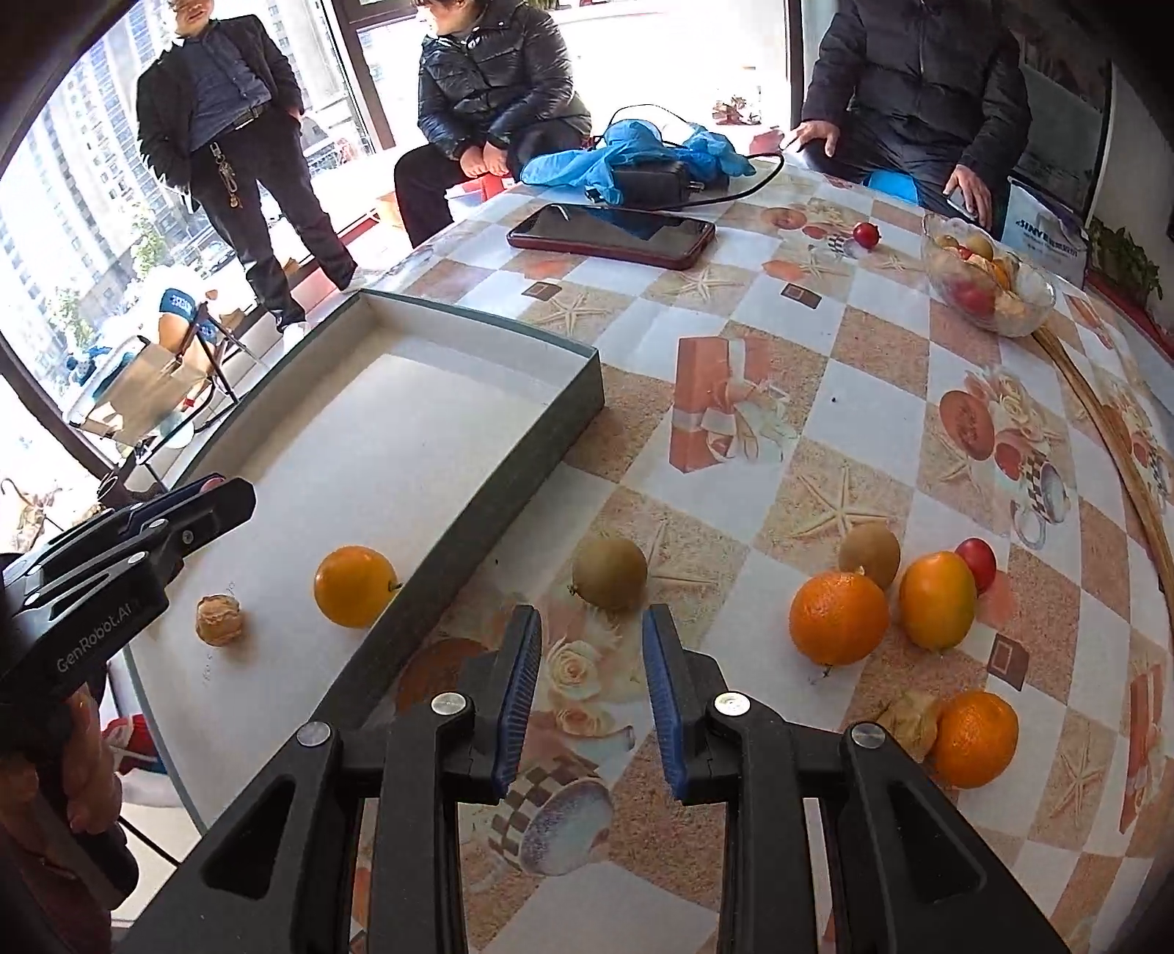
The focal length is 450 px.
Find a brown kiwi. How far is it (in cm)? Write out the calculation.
Position in the image: (610, 574)
Opposite edges: (571, 566), (646, 581)
Apparent size = sqrt((646 - 571)^2 + (581 - 566)^2) = 76 px
Physical size: about 2.8 cm
Depth = focal length * physical size / apparent size = 450 * 2.8 / 76 = 16.6 cm
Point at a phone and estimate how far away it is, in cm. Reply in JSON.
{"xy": [611, 235], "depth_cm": 30.3}
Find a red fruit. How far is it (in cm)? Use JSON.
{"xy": [978, 562], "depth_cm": 13.5}
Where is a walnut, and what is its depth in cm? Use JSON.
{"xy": [910, 723], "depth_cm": 10.7}
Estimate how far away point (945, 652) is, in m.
0.135
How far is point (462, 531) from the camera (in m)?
0.169
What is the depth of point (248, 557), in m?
0.202
